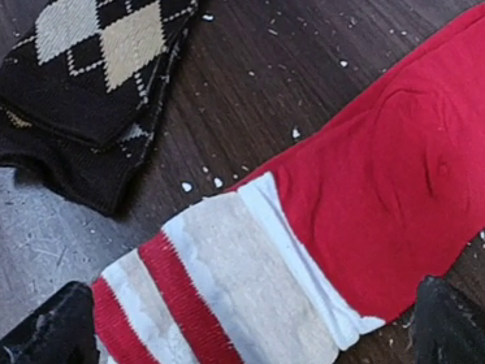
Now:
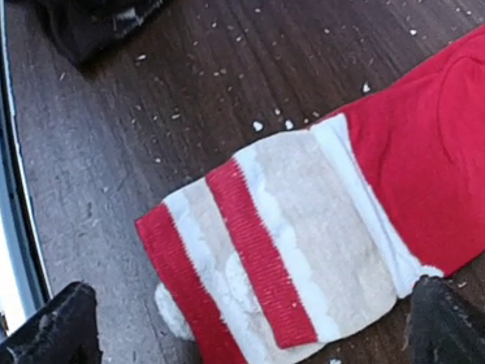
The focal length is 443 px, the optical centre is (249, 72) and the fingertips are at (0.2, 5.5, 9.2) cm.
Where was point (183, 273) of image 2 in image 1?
[130, 345]
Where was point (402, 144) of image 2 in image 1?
[334, 196]
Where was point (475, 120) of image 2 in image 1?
[411, 158]
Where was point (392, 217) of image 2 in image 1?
[327, 273]
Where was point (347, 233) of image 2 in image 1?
[283, 295]
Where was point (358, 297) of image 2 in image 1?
[299, 354]
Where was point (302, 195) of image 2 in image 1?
[234, 261]
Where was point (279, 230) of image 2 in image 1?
[214, 298]
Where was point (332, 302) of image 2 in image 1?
[273, 362]
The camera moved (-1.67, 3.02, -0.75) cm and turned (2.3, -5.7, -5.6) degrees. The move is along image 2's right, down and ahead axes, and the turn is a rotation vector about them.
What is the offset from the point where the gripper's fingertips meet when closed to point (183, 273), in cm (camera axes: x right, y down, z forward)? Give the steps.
In image 1: (130, 345)
Lens distortion: too large to triangulate
Estimated depth ≈ 14.6 cm
Right of the camera ≈ -2.3 cm
Down from the camera ≈ 7.2 cm
Offset = (right, down, depth) − fingertips = (-2.3, 7.2, 14.6) − (0.2, 5.5, 9.2) = (-2.5, 1.7, 5.4) cm
Between the fingers? no
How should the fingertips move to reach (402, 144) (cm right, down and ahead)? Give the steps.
In image 1: (334, 196)
Lens distortion: small
With the camera's turn undone = (334, 196) rotated by (-2.3, 5.7, 5.6) degrees = (368, 229)
Shift in y = 229 − 144 = 85 px
Pixels from centre = 229 − 72 = 157 px
Depth = (focal length × move down − pixels from centre × move ahead) / shift = (443 × 3.02 − 157 × (-0.75)) / 85 = (1337.86 − (-117.75)) / 85 = 1455.61 / 85 = 17.1 cm
Right of the camera ≈ 6.3 cm
Down from the camera ≈ 3.0 cm
Offset = (right, down, depth) − fingertips = (6.3, 3.0, 17.1) − (0.2, 5.5, 9.2) = (6.1, -2.5, 7.9) cm
Between the fingers? no
